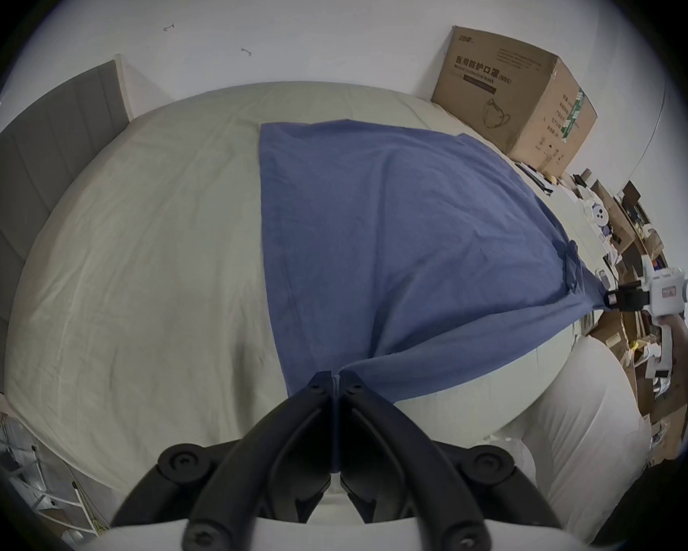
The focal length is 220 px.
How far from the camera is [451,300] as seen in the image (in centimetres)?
19.5

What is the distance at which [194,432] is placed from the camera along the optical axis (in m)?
0.104

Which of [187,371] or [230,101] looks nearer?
[187,371]

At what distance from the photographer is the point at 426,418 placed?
0.463ft

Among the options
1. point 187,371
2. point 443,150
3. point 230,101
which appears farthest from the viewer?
point 230,101

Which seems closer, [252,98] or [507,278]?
[507,278]

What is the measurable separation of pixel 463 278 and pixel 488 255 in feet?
0.223

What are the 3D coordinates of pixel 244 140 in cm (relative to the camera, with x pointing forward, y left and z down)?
(30.7, 17.0, -23.7)

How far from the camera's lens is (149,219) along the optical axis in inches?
7.60

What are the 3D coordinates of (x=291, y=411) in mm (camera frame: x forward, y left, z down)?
(71, 20, 52)

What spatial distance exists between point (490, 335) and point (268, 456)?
187 mm

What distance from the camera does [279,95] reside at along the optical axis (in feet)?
1.652

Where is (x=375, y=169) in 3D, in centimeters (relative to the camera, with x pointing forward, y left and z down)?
(29.5, -4.7, -15.6)

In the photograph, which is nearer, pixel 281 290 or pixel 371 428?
pixel 371 428

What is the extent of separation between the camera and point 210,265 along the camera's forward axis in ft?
0.578

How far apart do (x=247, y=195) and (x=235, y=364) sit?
188 millimetres

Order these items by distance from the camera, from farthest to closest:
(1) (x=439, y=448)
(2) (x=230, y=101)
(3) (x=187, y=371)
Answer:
1. (2) (x=230, y=101)
2. (3) (x=187, y=371)
3. (1) (x=439, y=448)

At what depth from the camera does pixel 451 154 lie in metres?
0.400

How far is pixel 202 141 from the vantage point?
303 millimetres

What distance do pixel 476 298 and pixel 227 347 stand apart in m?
0.237

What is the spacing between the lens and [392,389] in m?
0.138

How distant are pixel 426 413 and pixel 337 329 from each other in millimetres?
101

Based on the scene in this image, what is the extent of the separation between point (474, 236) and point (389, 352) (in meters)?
0.197
